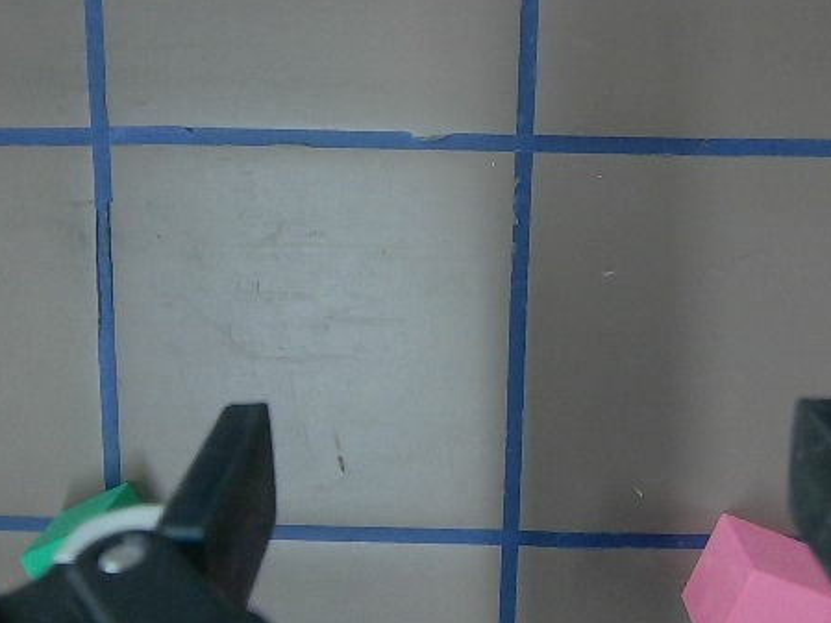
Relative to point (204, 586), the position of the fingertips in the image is higher.
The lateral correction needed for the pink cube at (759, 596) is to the right.
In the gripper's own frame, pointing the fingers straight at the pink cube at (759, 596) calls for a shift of 0.14m right and 0.22m down.
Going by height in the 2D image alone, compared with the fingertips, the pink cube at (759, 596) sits lower.
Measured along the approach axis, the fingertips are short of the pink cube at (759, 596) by 0.26m.
